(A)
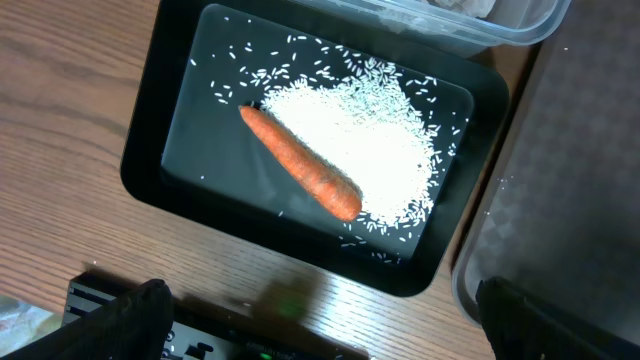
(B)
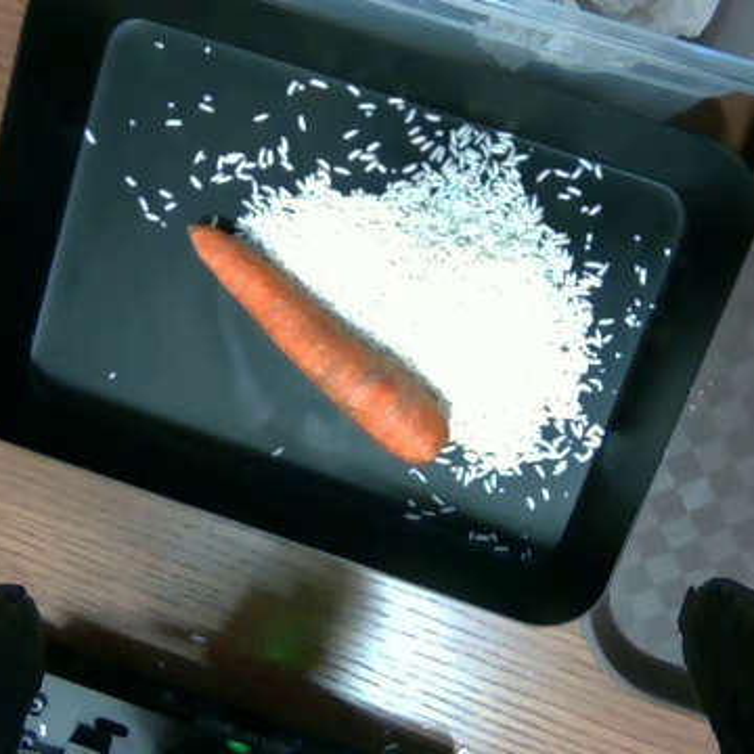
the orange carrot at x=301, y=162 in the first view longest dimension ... 13.3 cm.
